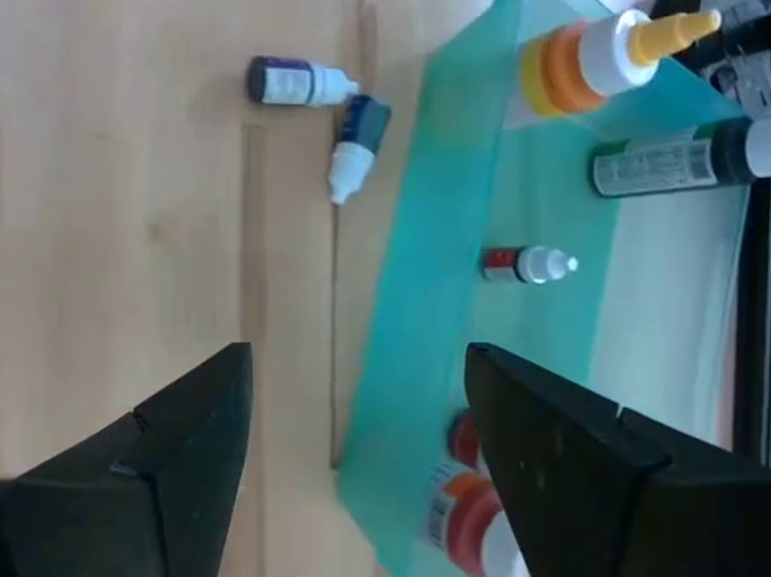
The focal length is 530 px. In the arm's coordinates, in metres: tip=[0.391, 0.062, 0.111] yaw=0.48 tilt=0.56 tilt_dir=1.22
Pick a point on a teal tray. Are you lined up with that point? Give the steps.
Teal tray: at (467, 163)
Spot straight below the gripper: (224, 328)
Gap right in the image ≈ 0.088 m
Gap up in the image ≈ 0.067 m
Image right, in the arm's axes = (cos(yaw), sin(yaw)) = (cos(0.48), sin(0.48)) = (0.887, 0.462)
Image up, in the arm's axes = (-sin(yaw), cos(yaw)) = (-0.462, 0.887)
Move = gap right * image right + gap up * image up = 0.088 * (0.887, 0.462) + 0.067 * (-0.462, 0.887) = (0.047, 0.100) m
Target = tip + move = (0.391, 0.062) + (0.047, 0.100) = (0.438, 0.162) m
Length of the move = sqrt(0.047^2 + 0.100^2) = 0.110 m
Lined up (within 0.02 m)? 0.110 >= 0.02, so no
